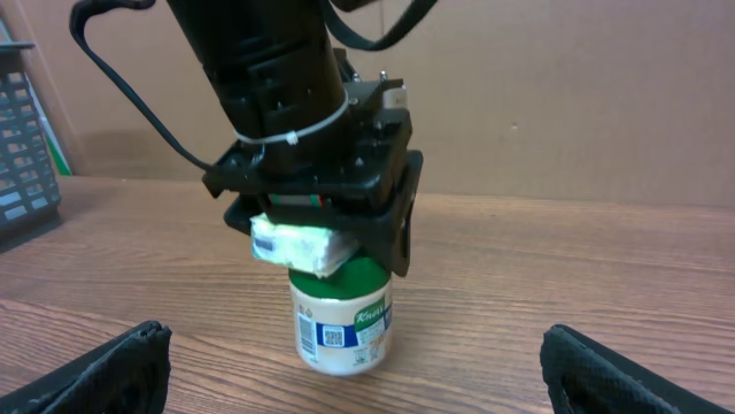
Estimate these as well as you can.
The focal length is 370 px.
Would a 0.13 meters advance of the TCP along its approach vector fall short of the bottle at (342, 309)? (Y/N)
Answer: N
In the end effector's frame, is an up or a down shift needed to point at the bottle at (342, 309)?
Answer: down
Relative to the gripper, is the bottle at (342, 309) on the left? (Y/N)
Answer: Y
